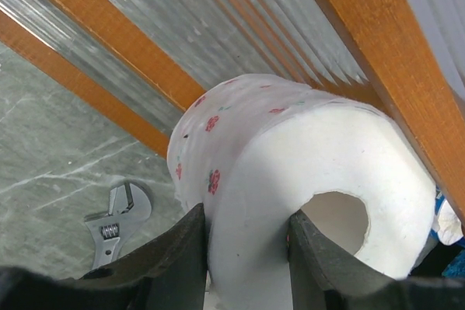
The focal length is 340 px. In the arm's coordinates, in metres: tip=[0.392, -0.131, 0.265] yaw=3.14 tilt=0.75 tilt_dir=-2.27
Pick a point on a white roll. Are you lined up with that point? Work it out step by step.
White roll: at (279, 147)
Spot straight below the gripper: (252, 212)
Gap right in the image ~ -0.001 m
Gap up in the image ~ 0.036 m
Image right, in the arm's axes = (cos(yaw), sin(yaw)) = (cos(3.14), sin(3.14)) = (-1.000, 0.002)
Image up, in the arm's axes = (-sin(yaw), cos(yaw)) = (-0.002, -1.000)
Move = gap right * image right + gap up * image up = -0.001 * (-1.000, 0.002) + 0.036 * (-0.002, -1.000) = (0.001, -0.036) m
New position = tip + move = (0.392, -0.131) + (0.001, -0.036) = (0.393, -0.167) m
Length of the move = sqrt(0.001**2 + (-0.036)**2) = 0.036 m
Lined up (within 0.02 m)? 0.036 >= 0.02, so no
